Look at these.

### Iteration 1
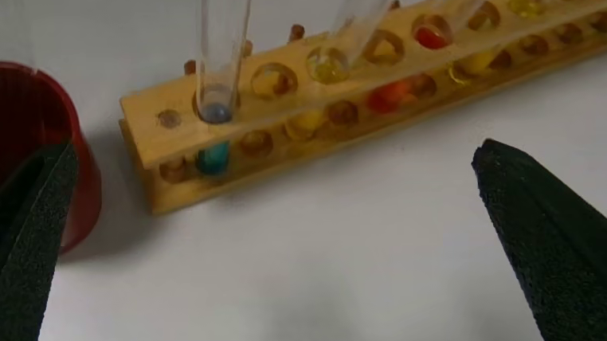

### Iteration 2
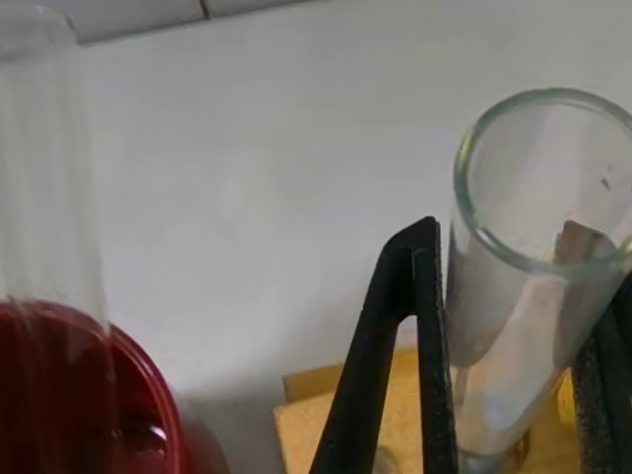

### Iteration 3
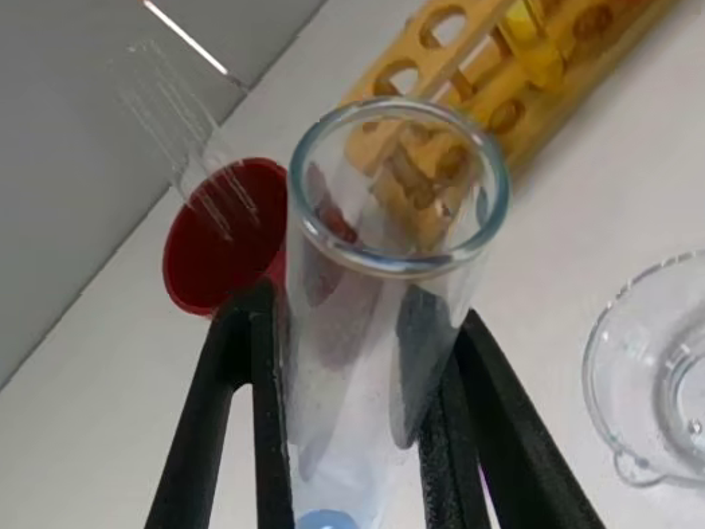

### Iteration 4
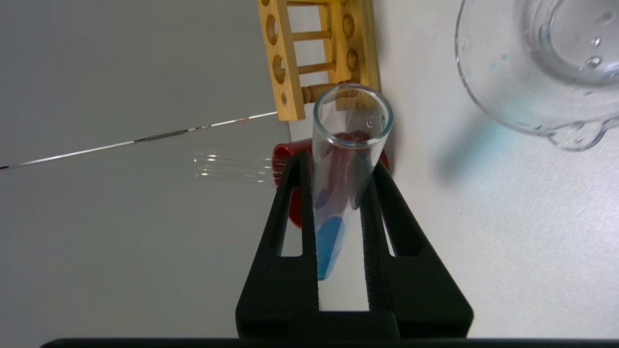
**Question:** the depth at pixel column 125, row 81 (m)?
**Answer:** Along the camera's viewing axis, pixel column 125, row 81 is 0.370 metres out.

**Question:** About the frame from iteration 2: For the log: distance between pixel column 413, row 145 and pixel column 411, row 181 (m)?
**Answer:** The Euclidean distance from pixel column 413, row 145 to pixel column 411, row 181 measures 0.016 metres.

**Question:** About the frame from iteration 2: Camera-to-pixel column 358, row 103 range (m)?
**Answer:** The depth of pixel column 358, row 103 is 0.317 metres.

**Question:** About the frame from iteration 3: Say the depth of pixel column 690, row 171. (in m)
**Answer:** Pixel column 690, row 171 lies at roughly 0.397 metres from the camera.

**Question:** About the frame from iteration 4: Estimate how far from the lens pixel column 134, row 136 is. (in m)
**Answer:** The camera depth at pixel column 134, row 136 is 0.386 metres.

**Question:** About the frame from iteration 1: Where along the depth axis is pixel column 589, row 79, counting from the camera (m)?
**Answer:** The distance from the camera to pixel column 589, row 79 comes out to 0.397 metres.

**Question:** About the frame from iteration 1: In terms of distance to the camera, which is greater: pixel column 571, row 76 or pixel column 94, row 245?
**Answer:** Checking pixel column 571, row 76 against pixel column 94, row 245, the farther from the camera turns out to be pixel column 571, row 76.

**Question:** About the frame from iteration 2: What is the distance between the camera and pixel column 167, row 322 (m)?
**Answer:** Measured from the camera, pixel column 167, row 322 is 0.286 metres away.

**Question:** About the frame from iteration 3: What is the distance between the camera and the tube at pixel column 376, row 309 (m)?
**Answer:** Measured from the camera, the tube at pixel column 376, row 309 is 0.095 metres away.

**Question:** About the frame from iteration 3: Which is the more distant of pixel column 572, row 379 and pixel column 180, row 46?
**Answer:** Depth comparison of pixel column 572, row 379 and pixel column 180, row 46: the farther is pixel column 180, row 46.

